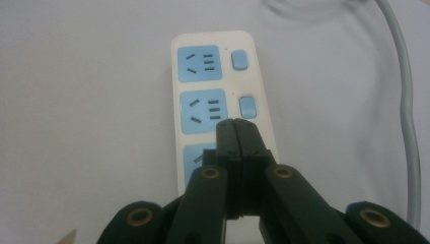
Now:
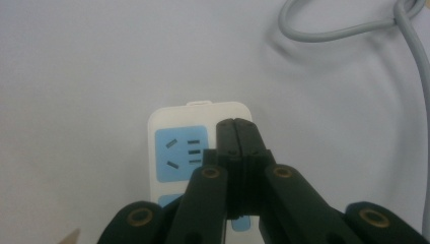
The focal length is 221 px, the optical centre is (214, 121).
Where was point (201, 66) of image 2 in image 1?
[211, 20]
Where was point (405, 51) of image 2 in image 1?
[374, 12]
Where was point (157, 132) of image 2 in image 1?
[179, 49]
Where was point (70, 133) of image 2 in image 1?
[103, 66]
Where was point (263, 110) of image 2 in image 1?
[262, 51]
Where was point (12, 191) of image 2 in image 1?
[52, 108]
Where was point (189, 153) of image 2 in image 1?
[205, 63]
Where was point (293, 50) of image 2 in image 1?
[284, 10]
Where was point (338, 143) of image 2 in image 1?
[327, 75]
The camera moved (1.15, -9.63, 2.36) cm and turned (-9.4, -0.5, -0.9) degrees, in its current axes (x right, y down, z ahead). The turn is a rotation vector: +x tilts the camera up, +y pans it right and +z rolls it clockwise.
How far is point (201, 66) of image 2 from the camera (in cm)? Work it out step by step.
Same point in image 1: (211, 20)
Lens distortion: small
Without the rotation = (211, 20) rotated by (9.4, 0.5, 0.9) degrees = (215, -28)
Parallax in y = -28 - 66 = -94 px
Pixels from centre = -28 - 121 = -149 px
Depth = (focal length * move down - pixels from centre * move ahead) / parallax = (221 * (-9.63) - (-149) * 2.36) / (-94) = (-2128.23 - (-351.64)) / (-94) = -1776.59 / (-94) = 18.9 cm
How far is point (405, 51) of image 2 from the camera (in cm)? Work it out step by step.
Same point in image 1: (374, 12)
Lens distortion: small
Without the rotation = (374, 12) rotated by (9.4, 0.5, 0.9) degrees = (396, -36)
Parallax in y = -36 - 51 = -87 px
Pixels from centre = -36 - 121 = -157 px
Depth = (focal length * move down - pixels from centre * move ahead) / parallax = (221 * (-9.63) - (-157) * 2.36) / (-87) = (-2128.23 - (-370.52)) / (-87) = -1757.71 / (-87) = 20.2 cm
